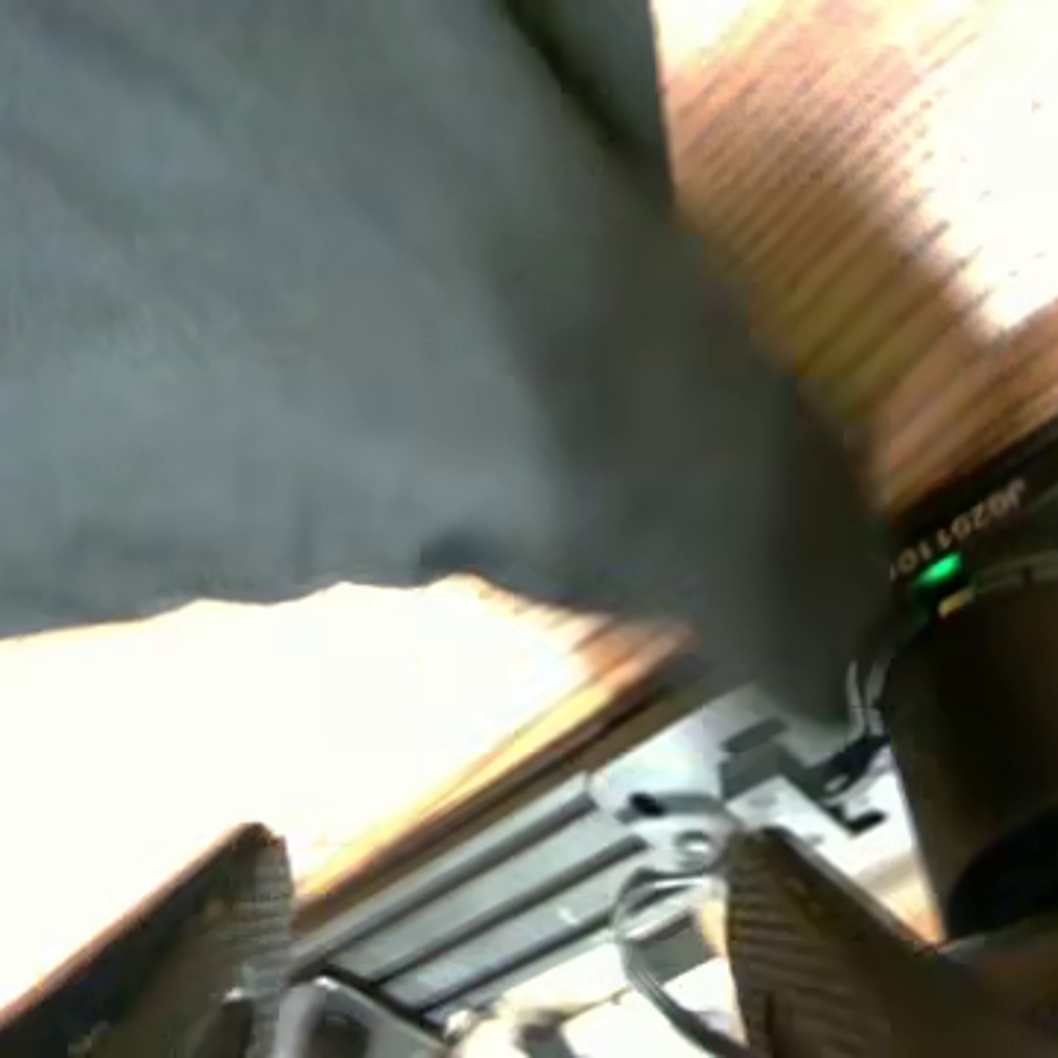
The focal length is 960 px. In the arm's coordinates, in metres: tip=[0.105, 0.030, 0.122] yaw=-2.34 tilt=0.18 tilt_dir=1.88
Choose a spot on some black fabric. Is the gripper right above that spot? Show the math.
Black fabric: at (119, 307)
Spot straight below the gripper: (562, 354)
Gap right in the picture ~ -0.098 m
Gap up in the picture ~ 0.004 m
Picture right, in the arm's axes = (cos(yaw), sin(yaw)) = (cos(-2.34), sin(-2.34)) = (-0.696, -0.718)
Picture up, in the arm's axes = (-sin(yaw), cos(yaw)) = (0.718, -0.696)
Move = gap right * picture right + gap up * picture up = -0.098 * (-0.696, -0.718) + 0.004 * (0.718, -0.696) = (0.071, 0.068) m
Goal = tip + move = (0.105, 0.030) + (0.071, 0.068) = (0.176, 0.098) m
Distance to move = sqrt(0.071**2 + 0.068**2) = 0.098 m
Lined up (within 0.02 m)? 0.098 >= 0.02, so no
